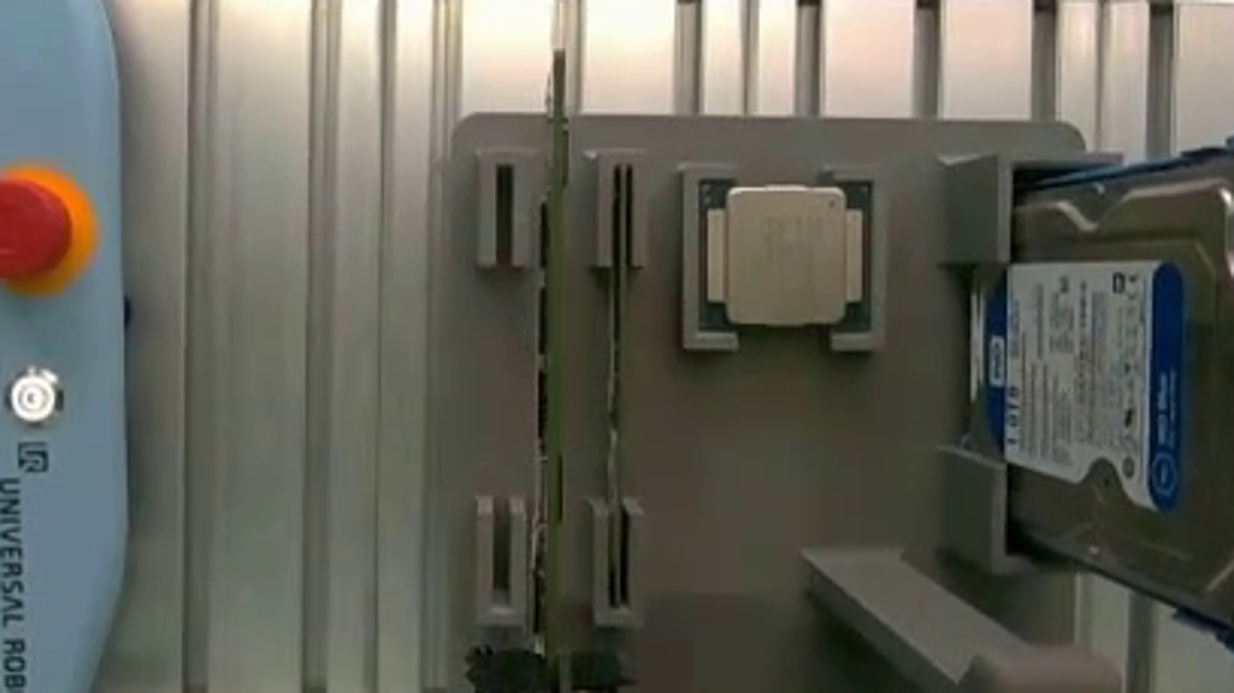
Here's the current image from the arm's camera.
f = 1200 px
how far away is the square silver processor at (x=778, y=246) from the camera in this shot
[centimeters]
Around 37 cm
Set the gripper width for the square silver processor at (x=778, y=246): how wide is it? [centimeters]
Around 5 cm
